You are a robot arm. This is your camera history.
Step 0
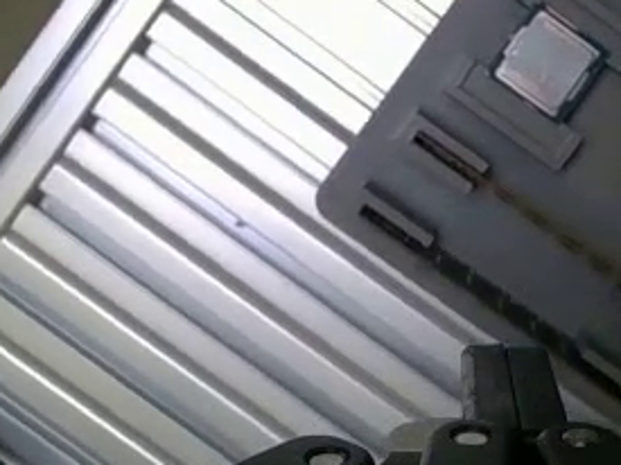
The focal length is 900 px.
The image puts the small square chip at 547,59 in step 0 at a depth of 35.7 cm.
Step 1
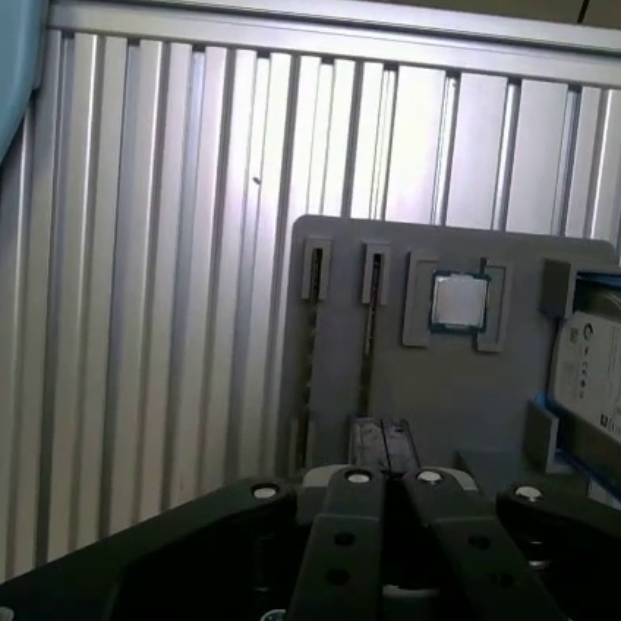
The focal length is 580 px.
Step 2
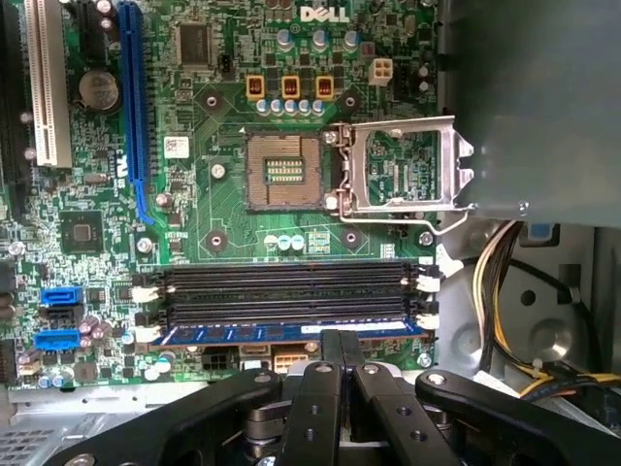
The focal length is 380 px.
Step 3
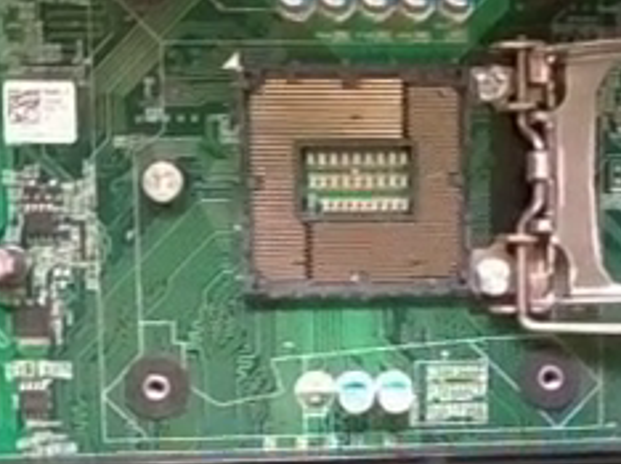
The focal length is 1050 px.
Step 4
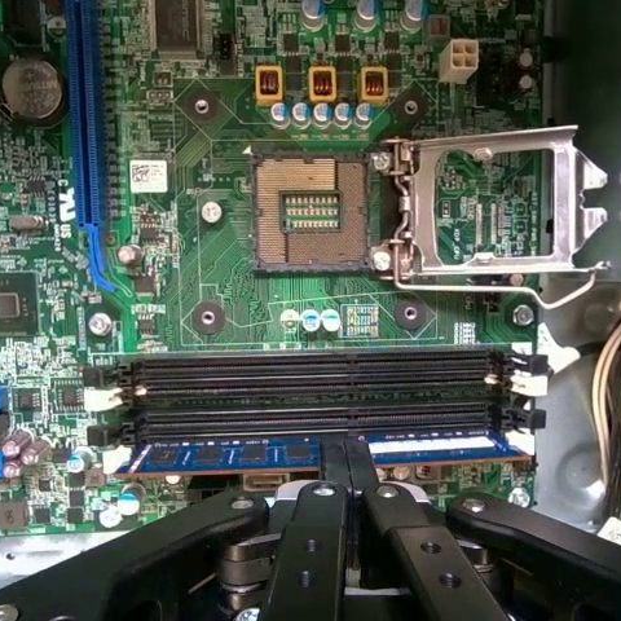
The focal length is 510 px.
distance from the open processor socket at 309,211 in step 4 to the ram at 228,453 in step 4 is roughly 9.0 cm
